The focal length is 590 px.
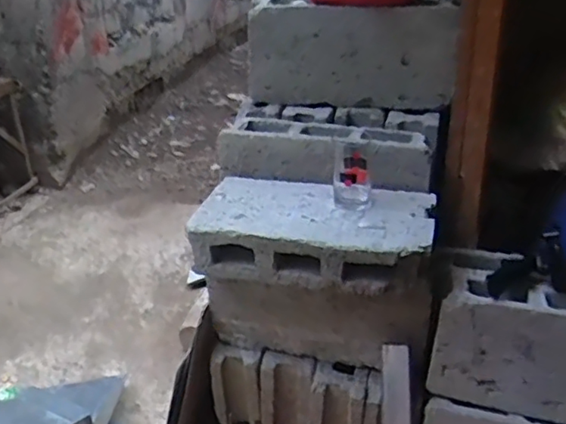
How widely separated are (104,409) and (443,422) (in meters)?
0.83

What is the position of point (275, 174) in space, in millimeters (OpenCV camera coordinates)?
(-14, -73, 1136)

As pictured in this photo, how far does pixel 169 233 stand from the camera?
7.751 feet

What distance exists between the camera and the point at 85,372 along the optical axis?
1.67 meters

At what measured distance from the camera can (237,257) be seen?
995 millimetres

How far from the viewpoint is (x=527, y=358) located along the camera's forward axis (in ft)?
3.11

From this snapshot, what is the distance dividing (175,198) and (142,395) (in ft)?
4.34

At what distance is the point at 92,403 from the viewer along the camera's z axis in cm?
142.9

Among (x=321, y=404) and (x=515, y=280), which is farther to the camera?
(x=321, y=404)

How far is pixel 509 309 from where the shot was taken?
91.4cm

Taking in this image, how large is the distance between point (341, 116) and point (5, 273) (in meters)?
1.47

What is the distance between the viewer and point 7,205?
2.56m

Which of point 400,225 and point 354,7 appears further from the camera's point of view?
point 354,7

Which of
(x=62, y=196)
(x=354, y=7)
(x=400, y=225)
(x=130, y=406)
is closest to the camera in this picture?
(x=400, y=225)

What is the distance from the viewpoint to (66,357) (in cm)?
171.6

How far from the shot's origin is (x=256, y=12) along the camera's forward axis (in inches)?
44.43

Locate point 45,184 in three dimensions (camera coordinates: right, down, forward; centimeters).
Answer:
(-112.4, -13.2, 276.2)

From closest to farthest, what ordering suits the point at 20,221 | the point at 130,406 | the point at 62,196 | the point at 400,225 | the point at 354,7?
the point at 400,225 → the point at 354,7 → the point at 130,406 → the point at 20,221 → the point at 62,196

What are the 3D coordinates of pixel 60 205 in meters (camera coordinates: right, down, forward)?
(-1.010, -0.027, 2.656)

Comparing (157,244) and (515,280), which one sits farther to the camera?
(157,244)

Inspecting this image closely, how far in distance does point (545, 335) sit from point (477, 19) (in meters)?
0.51

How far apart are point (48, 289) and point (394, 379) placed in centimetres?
138.5

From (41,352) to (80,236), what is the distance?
0.73m
